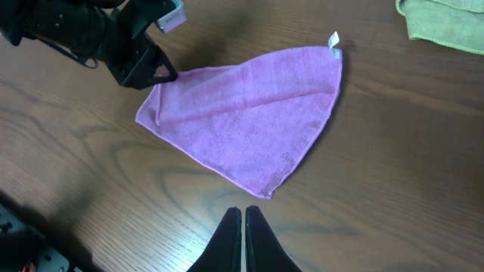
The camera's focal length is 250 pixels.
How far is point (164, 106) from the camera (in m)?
0.433
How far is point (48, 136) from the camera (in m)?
0.496
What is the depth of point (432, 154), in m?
0.297
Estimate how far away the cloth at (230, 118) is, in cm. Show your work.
Actual size ≈ 21.3 cm
Edges: (202, 164), (273, 52)
Apparent size = √((273 - 202)² + (164 - 52)²) = 133 px
Distance from the camera = focal length × actual size / apparent size = 250 × 21.3 / 133 = 40.0 cm
